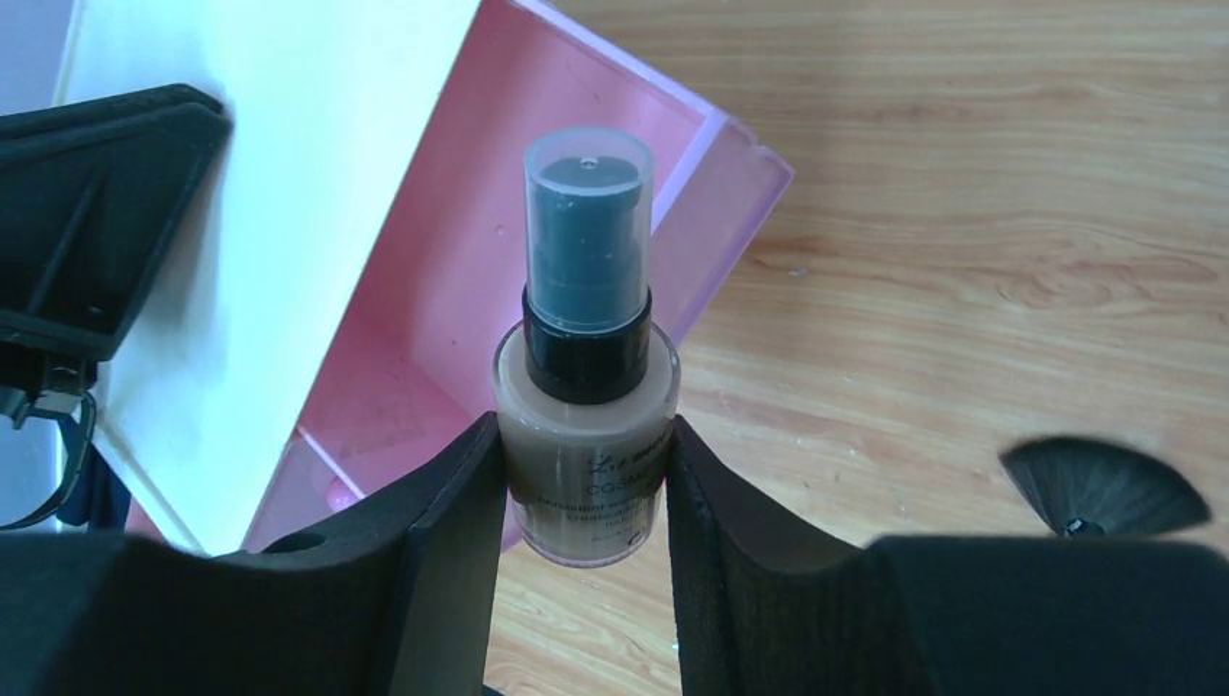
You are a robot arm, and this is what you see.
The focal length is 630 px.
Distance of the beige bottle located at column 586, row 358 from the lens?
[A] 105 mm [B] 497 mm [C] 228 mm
[A]
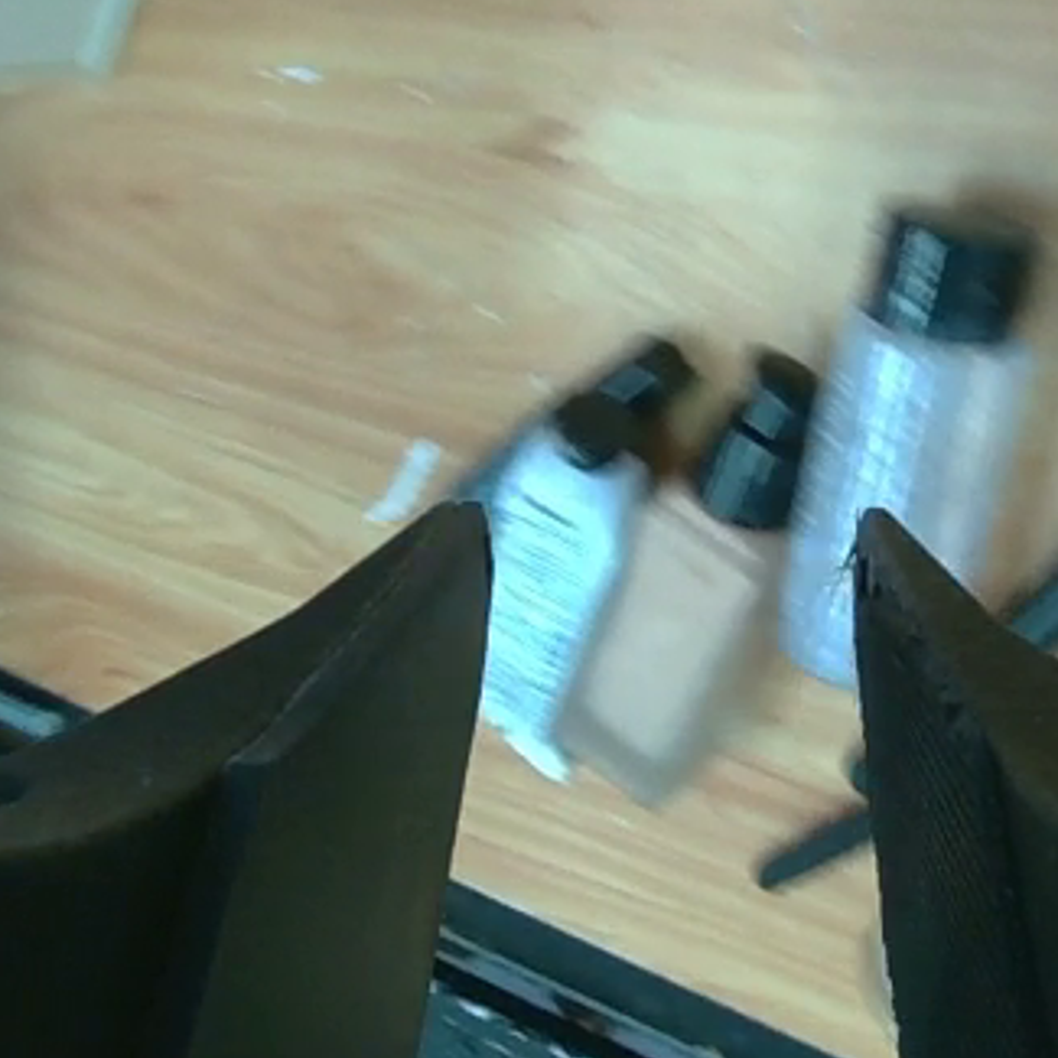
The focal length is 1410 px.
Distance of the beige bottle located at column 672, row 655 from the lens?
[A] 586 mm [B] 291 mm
[B]
